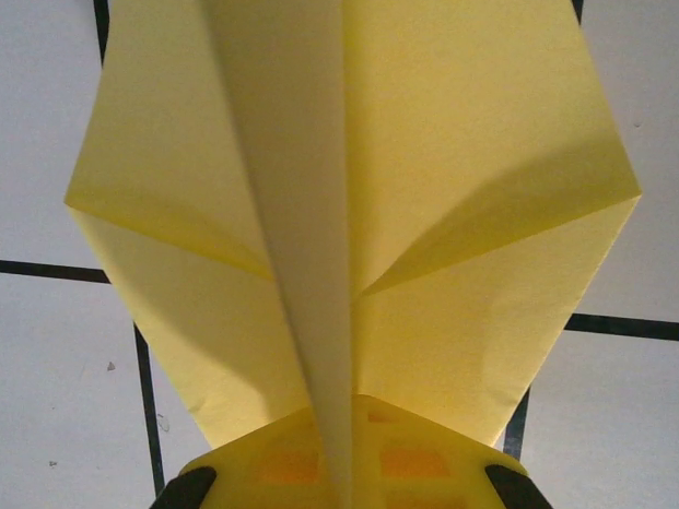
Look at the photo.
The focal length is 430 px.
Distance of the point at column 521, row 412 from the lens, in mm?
~99 mm

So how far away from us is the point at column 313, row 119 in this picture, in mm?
~72 mm

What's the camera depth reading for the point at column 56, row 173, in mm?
~114 mm

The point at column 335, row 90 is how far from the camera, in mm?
~71 mm

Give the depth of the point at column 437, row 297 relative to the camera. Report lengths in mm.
~76 mm

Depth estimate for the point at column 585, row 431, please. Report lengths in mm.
~96 mm

